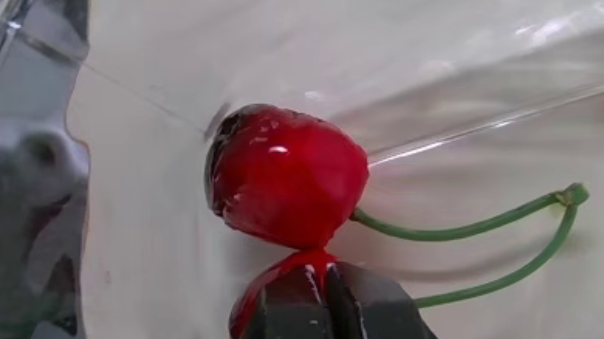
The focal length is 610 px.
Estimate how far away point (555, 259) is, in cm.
11.6
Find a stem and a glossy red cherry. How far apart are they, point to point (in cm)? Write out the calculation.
Stem: at (575, 194), depth ≈ 11.6 cm
Glossy red cherry: at (287, 175), depth ≈ 10.1 cm
Gap in the image plane ≈ 5.6 cm
Depth gap = 11.6 - 10.1 = 1.5 cm
Total distance = √(gap in the image plane² + depth gap²) = √(5.6² + 1.5²) = 5.8 cm
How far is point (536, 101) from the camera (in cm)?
11.9
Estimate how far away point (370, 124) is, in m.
0.13
